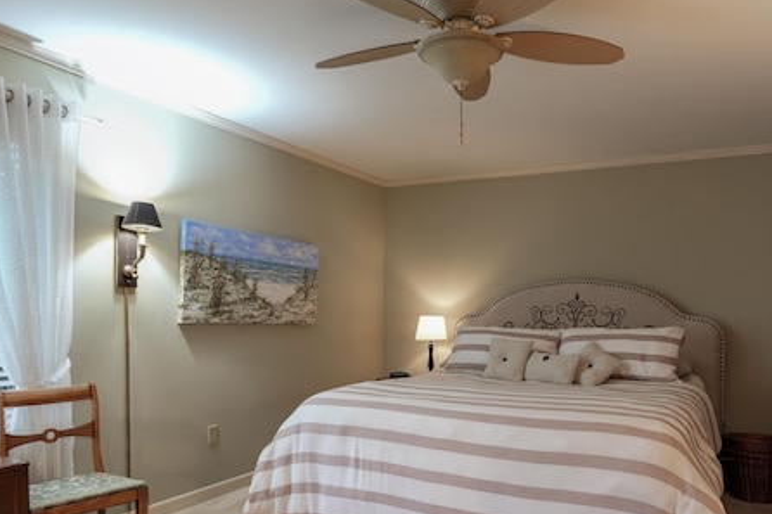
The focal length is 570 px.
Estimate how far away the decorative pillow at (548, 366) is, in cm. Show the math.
Edge pixels: (525, 366), (577, 370)
Real span ≈ 34.9 cm
Apparent span = √((577 - 525)² + (370 - 366)²) = 52 px
Distance from the camera = focal length × real span / apparent span = 570 × 34.9 / 52 = 382.6 cm
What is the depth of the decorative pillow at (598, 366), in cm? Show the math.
Edge pixels: (594, 342), (594, 386)
Real span ≈ 29.3 cm
Apparent span = 386 - 342 = 44 px
Distance from the camera = focal length × real span / apparent span = 570 × 29.3 / 44 = 379.6 cm
